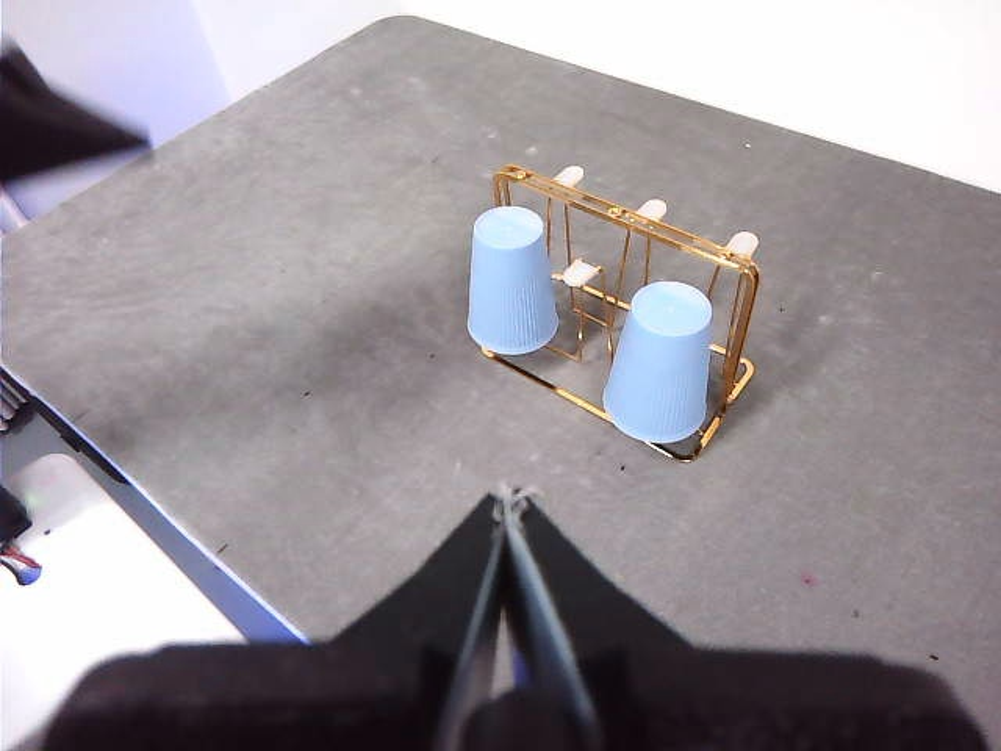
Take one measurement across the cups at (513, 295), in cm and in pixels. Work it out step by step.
Real size ≈ 12.1 cm
Opposite edges: (513, 207), (513, 355)
Apparent size = 355 − 207 = 148 px
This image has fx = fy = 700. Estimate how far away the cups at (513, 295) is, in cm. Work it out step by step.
Distance = focal length × real size / apparent size = 700 × 12.1 / 148 = 57.2 cm
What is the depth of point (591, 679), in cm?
6.8
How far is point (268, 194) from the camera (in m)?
0.84
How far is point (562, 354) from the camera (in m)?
0.66
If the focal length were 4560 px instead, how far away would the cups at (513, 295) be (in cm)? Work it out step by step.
Distance = focal length × real size / apparent size = 4560 × 12.1 / 148 = 372.8 cm
